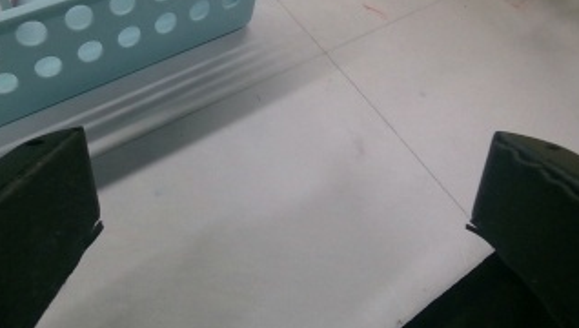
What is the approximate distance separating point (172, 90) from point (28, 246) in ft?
0.356

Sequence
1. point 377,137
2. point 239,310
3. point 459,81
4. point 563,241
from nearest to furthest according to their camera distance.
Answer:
point 563,241
point 239,310
point 377,137
point 459,81

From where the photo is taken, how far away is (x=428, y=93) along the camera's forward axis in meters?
0.186

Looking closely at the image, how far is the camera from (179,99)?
6.26 inches

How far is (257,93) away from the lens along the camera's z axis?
0.168 metres

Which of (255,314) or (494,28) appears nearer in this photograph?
(255,314)

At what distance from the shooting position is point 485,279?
14.7cm

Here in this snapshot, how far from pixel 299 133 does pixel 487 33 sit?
12.3 centimetres

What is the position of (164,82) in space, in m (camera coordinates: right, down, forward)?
(-0.052, -0.034, 0.162)

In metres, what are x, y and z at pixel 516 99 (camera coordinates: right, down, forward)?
(0.106, -0.030, 0.195)

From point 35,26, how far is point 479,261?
6.70 inches

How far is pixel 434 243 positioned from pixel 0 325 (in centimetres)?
13.6

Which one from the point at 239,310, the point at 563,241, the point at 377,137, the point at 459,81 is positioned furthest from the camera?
the point at 459,81

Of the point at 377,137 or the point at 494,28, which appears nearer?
the point at 377,137

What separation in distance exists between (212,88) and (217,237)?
6.5 centimetres

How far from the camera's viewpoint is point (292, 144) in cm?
15.9

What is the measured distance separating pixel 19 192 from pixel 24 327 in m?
0.023

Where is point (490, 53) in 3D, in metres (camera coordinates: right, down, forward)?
(0.100, -0.055, 0.207)

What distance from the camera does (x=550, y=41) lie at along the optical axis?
22.0 centimetres

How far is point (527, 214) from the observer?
77 mm

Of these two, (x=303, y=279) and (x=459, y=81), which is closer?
(x=303, y=279)

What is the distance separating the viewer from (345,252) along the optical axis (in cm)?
14.2

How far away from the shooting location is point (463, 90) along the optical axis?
0.191m
